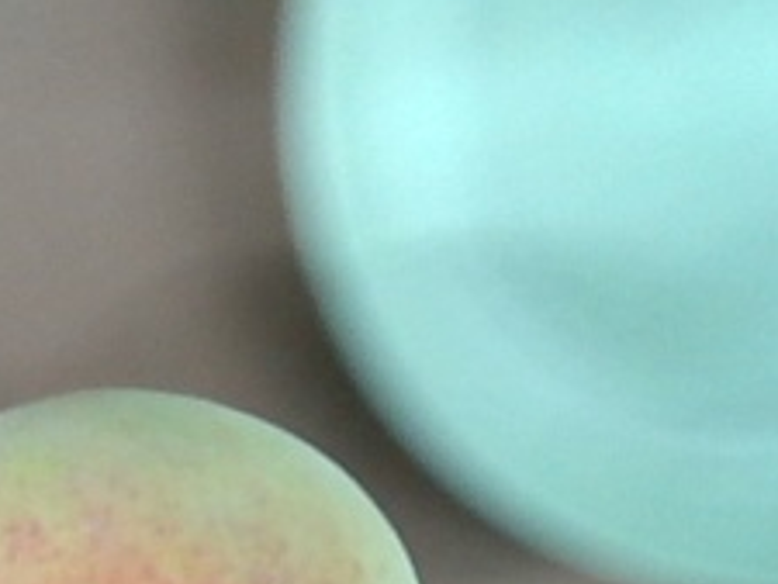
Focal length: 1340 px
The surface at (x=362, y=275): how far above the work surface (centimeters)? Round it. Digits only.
2
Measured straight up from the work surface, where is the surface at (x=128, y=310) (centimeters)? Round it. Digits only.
0
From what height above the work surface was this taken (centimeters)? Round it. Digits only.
26
